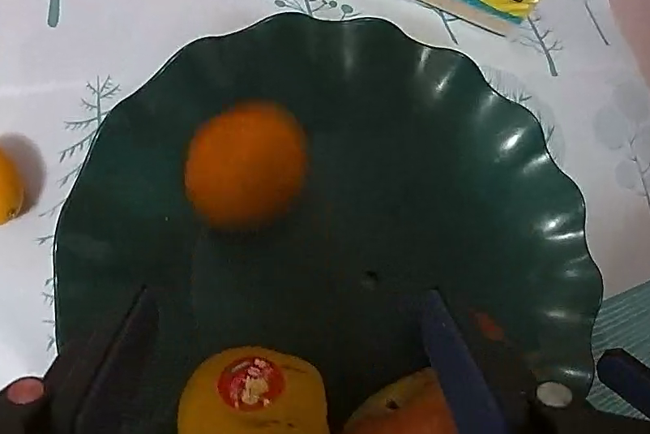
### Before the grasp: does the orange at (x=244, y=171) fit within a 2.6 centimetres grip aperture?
nope

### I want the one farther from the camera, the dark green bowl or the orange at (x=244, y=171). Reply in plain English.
Given the dark green bowl and the orange at (x=244, y=171), the farther one from the lens is the dark green bowl.

